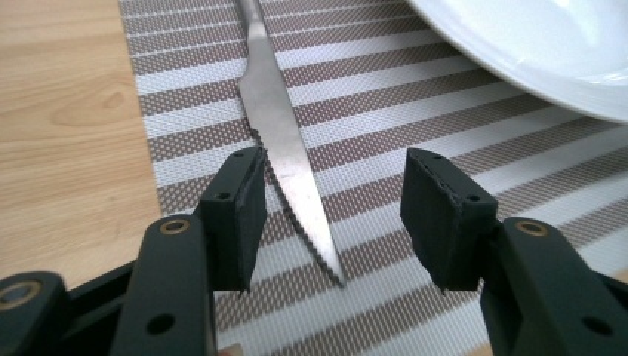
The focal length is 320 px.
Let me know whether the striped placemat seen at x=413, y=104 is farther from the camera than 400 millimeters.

no

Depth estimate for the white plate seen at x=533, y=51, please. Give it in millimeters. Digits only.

181

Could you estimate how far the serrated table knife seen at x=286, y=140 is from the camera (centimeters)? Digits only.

13.8

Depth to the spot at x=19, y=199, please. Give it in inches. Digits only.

4.5

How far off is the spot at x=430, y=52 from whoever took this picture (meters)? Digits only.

0.177

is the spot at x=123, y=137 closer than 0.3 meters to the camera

yes

